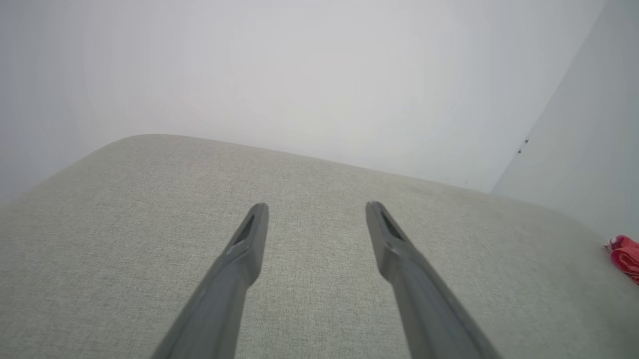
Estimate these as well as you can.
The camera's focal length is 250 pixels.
Judging by depth only, is point (423, 69) nearer to the viewer than point (133, 279)? Yes or no? No
how far apart point (133, 279) and point (359, 252)
Use centimetres. 22.6 cm
does point (430, 175) exceed 60 cm in distance from the camera
Yes or no? Yes
In terms of distance to the camera, which is greater: point (369, 189) or point (251, 138)? Point (251, 138)
What depth would a depth sensor at the camera report for point (359, 252) in centimetres? 29.0 cm
Is point (477, 192) more distant from the camera than 79 cm? Yes or no? No
